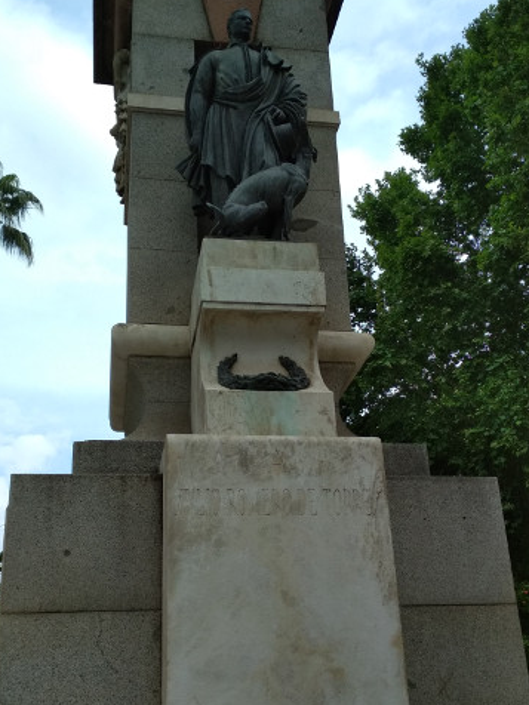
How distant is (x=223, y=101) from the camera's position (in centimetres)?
672

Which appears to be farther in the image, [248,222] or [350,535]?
[248,222]

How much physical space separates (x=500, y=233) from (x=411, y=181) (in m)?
5.40

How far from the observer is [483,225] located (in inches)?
809

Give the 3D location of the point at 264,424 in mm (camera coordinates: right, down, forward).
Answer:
(0, 436, 5283)

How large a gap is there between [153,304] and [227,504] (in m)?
2.25

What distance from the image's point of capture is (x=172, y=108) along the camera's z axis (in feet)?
23.9

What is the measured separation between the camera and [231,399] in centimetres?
531

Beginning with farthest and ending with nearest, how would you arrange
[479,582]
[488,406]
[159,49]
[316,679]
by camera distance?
[488,406]
[159,49]
[479,582]
[316,679]

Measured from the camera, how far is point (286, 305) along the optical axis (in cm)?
562

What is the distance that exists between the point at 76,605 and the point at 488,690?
8.11ft

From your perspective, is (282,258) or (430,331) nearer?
(282,258)

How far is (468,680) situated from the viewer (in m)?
5.12

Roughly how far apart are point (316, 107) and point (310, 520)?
4.17 metres

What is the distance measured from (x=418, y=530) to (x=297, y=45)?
15.3 feet

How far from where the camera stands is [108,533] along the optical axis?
5050 millimetres

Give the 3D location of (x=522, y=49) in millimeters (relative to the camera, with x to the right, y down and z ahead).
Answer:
(5266, -6181, 18171)

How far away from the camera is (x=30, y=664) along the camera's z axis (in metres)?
4.66

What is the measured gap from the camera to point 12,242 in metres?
28.2

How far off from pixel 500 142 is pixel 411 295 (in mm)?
3728

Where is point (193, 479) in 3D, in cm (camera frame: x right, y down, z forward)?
(-40, 71, 487)

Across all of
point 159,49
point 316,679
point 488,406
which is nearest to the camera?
point 316,679

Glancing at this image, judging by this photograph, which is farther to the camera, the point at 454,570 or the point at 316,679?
the point at 454,570
